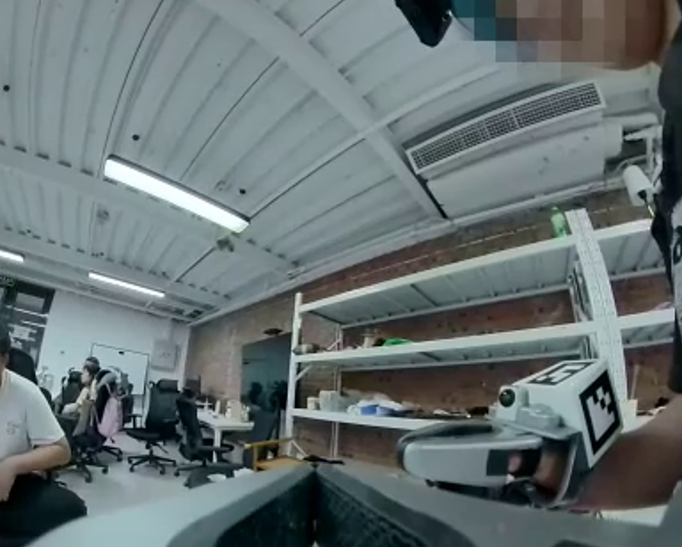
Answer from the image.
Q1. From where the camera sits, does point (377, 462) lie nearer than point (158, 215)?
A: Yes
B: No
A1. A

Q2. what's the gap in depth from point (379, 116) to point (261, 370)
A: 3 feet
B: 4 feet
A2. A

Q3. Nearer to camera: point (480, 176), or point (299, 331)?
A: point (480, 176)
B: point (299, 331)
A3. A

